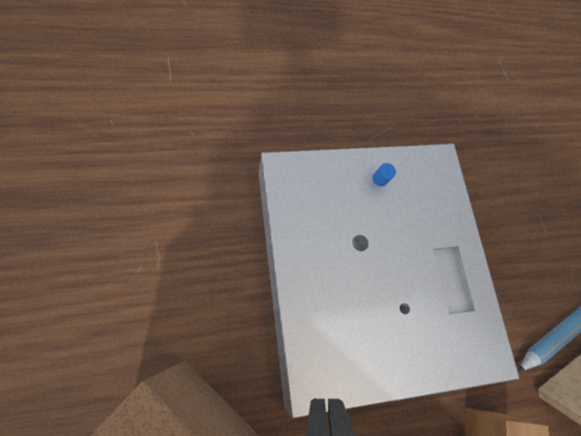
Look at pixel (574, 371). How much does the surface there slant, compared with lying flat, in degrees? 55
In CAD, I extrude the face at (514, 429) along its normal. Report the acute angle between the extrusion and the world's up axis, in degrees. 0
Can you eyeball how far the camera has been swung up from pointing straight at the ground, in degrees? 20
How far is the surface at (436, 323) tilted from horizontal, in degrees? 0
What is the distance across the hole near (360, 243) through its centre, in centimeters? 1
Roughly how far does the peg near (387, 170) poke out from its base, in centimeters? 1
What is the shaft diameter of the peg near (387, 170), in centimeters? 1
